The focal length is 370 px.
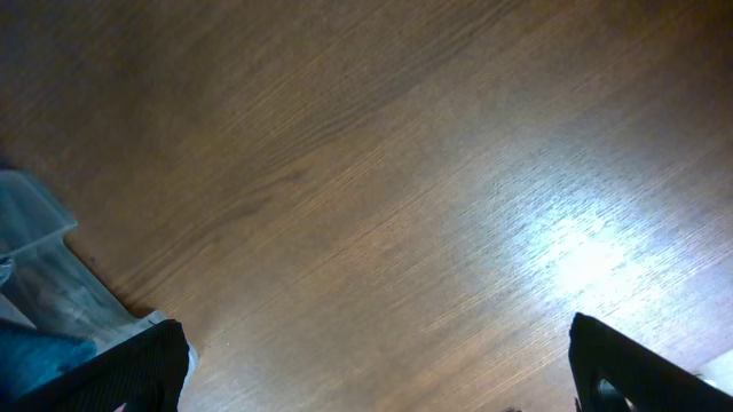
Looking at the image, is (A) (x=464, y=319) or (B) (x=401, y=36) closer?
(B) (x=401, y=36)

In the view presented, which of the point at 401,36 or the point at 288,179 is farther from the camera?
the point at 288,179

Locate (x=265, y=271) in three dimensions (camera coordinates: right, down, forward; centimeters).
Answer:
(-9.1, 6.2, 34.4)

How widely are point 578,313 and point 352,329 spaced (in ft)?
0.702

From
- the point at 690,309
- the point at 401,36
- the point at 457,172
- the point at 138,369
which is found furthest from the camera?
the point at 690,309

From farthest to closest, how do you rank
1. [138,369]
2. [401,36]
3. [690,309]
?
1. [690,309]
2. [401,36]
3. [138,369]

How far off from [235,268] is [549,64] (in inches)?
12.69

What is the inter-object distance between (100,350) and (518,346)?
39.6 cm

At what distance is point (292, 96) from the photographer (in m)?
0.307

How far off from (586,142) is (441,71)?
138mm

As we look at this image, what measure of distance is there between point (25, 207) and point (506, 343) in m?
0.455

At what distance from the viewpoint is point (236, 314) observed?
354 mm

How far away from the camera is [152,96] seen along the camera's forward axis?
0.309 m

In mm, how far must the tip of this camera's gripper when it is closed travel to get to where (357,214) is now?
236

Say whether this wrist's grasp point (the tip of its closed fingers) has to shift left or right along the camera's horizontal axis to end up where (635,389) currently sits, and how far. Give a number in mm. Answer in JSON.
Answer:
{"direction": "right", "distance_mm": 52}

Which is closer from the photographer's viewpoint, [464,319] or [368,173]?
[368,173]

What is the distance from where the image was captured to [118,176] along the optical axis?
0.325 metres

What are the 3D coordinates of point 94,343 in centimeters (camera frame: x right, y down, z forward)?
(-24.8, 12.9, 33.9)

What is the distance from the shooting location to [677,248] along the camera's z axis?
0.332 m

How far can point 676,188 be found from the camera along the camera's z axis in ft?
1.048

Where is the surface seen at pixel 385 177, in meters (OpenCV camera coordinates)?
(0.019, -0.023, 0.322)

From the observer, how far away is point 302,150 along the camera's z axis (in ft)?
1.042

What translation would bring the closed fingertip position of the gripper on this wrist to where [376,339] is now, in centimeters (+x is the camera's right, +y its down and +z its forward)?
(1.3, 9.5, 26.3)

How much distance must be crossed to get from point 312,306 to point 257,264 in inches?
2.54

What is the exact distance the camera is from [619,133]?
1.016ft

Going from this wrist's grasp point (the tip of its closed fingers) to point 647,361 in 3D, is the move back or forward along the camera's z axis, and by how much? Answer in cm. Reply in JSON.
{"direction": "back", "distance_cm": 2.5}

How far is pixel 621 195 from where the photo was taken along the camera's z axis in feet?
1.055
